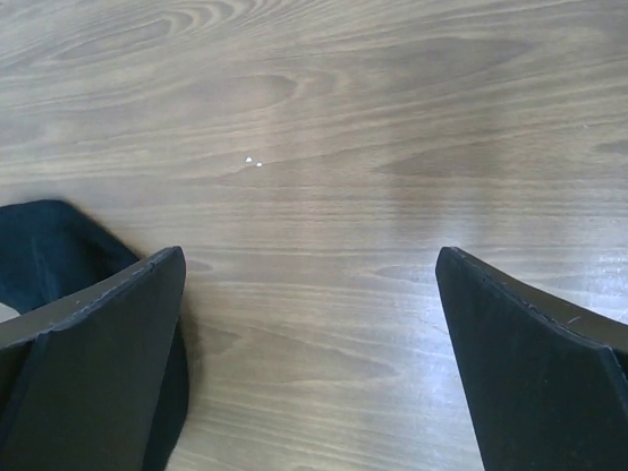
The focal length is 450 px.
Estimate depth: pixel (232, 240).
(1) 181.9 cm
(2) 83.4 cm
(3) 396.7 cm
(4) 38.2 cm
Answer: (4) 38.2 cm
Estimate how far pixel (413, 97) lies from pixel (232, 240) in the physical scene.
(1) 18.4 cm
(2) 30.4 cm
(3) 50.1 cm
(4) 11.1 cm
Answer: (1) 18.4 cm
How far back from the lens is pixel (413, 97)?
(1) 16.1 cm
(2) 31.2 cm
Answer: (2) 31.2 cm
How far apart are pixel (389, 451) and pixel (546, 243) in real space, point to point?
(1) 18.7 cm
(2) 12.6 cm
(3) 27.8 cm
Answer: (1) 18.7 cm
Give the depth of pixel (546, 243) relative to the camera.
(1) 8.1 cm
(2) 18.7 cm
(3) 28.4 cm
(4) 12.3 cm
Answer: (3) 28.4 cm
